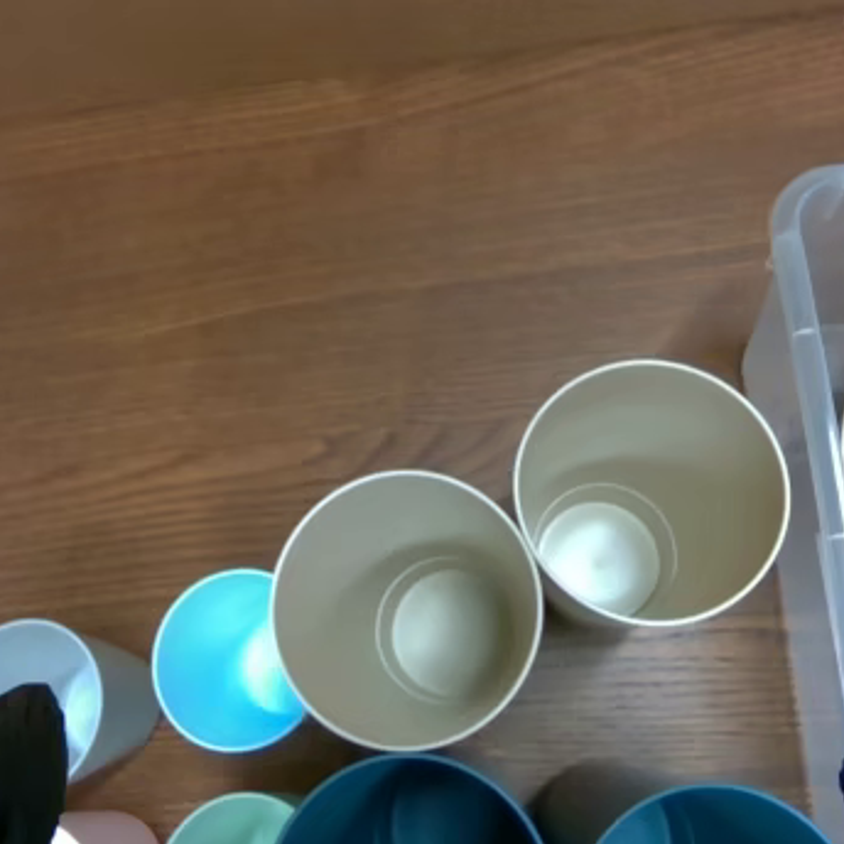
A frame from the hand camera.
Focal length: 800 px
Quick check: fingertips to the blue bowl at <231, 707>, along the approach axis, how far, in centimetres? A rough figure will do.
Approx. 21 cm.
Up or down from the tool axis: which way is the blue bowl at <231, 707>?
Down.
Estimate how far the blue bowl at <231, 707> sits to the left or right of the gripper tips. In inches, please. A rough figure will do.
Left: 4 in.
